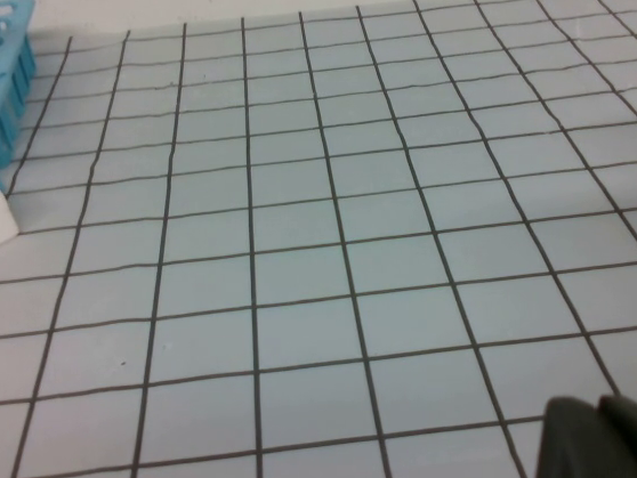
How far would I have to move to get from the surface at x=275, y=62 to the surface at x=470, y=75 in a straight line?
~135 mm.
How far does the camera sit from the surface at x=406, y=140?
~412 mm.
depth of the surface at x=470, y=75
~465 mm.
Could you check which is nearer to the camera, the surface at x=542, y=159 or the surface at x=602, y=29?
The surface at x=542, y=159.
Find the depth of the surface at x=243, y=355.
~295 mm.
